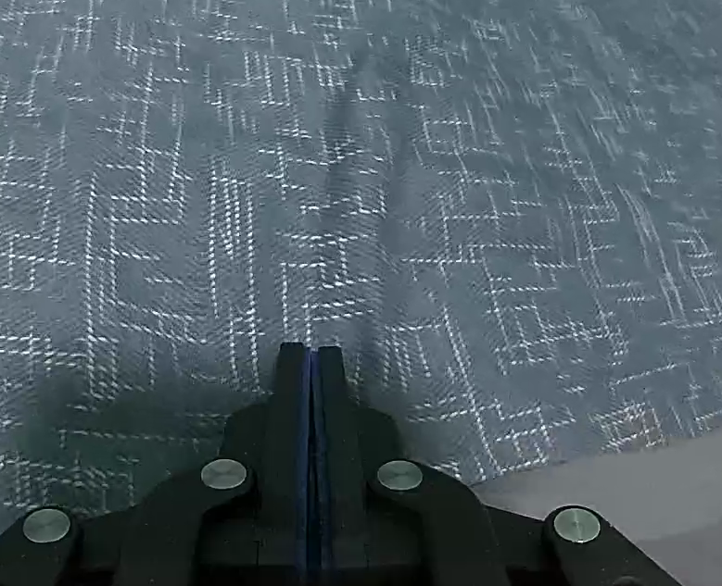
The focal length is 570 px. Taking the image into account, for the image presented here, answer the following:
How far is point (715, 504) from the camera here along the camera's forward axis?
0.15 meters

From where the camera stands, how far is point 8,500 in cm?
9.6

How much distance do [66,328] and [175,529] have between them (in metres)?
0.07

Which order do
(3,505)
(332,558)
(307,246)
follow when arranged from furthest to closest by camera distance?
(307,246)
(3,505)
(332,558)

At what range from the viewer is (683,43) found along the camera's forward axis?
0.28 meters

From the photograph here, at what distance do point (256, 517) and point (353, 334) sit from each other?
66mm

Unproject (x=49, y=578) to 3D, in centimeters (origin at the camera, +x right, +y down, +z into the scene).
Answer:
(-3.7, 3.8, 5.7)

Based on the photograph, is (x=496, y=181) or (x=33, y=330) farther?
(x=496, y=181)

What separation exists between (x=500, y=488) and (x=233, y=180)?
0.346 ft

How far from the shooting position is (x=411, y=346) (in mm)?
142

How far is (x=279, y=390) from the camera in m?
0.10

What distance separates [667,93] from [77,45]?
10.45 inches

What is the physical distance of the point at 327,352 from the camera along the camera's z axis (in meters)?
0.12

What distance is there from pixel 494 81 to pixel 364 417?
148 millimetres

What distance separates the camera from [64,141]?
131 mm

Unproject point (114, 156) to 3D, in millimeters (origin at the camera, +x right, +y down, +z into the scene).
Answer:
(-64, -34, 134)

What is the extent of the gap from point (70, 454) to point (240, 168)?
0.08m

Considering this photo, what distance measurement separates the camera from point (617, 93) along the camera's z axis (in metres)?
0.23

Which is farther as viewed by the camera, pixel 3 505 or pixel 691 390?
pixel 691 390

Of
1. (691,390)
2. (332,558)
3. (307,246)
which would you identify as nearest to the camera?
(332,558)

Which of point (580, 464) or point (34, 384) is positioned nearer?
point (34, 384)

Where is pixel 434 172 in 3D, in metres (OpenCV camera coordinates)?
(0.022, -0.036, 0.168)

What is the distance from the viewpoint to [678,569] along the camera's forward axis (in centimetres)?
14.1
